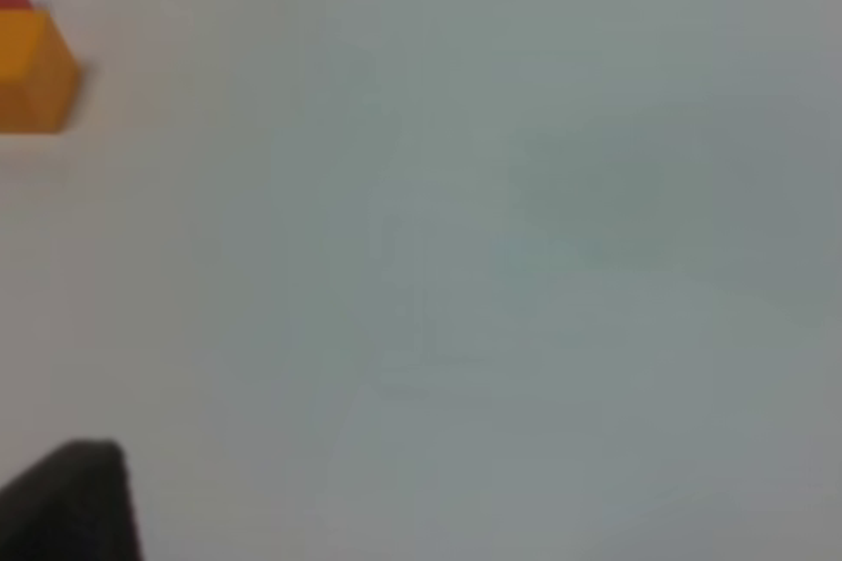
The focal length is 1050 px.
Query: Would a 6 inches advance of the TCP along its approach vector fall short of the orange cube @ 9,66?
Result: yes
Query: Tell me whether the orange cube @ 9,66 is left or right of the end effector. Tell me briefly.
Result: My answer: left.
